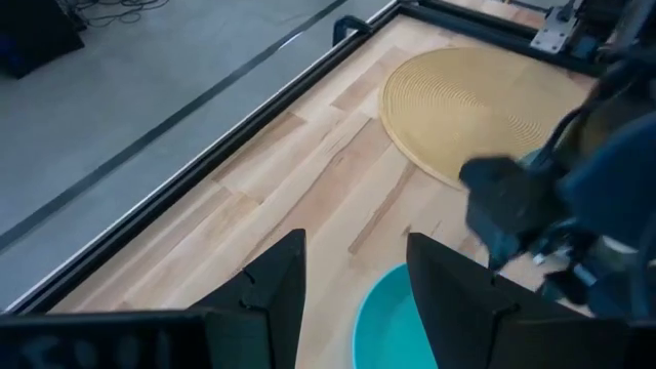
depth to the spot at pixel 394,105 (metres):
0.64
the spot at pixel 178,112 compared to the spot at pixel 535,270, nearer:
spot at pixel 535,270
farther object (the spot at pixel 27,249 | the spot at pixel 586,43):
spot at pixel 27,249
depth at the spot at pixel 288,52 (metres):
2.37
the spot at pixel 139,172 range from camera (metres):
1.62
distance the spot at pixel 178,112 to the spot at pixel 586,43 (metres):
1.91
